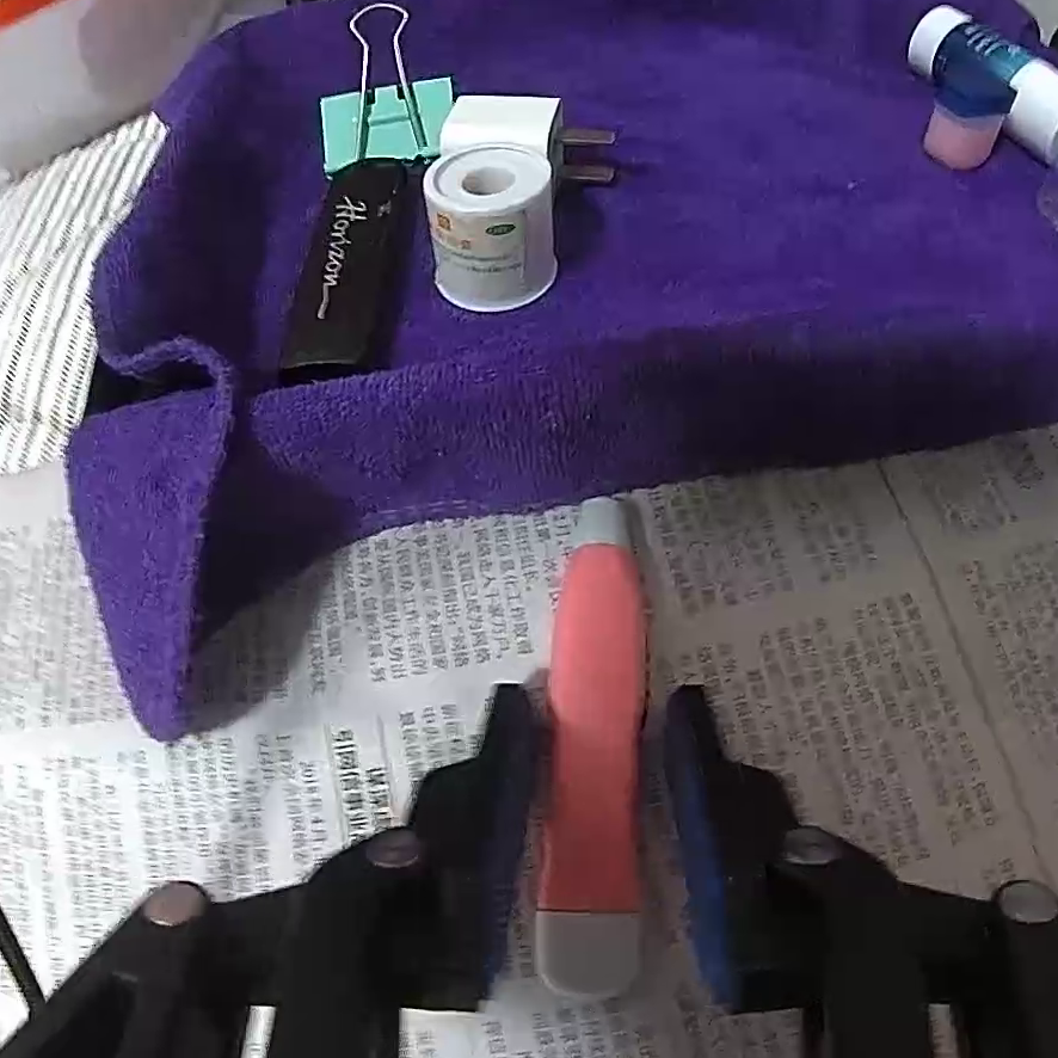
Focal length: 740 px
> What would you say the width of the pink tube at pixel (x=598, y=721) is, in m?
Around 0.015 metres
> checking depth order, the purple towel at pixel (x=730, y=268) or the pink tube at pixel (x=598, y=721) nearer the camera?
The pink tube
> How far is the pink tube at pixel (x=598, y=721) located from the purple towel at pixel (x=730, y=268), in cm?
Around 11.9 centimetres
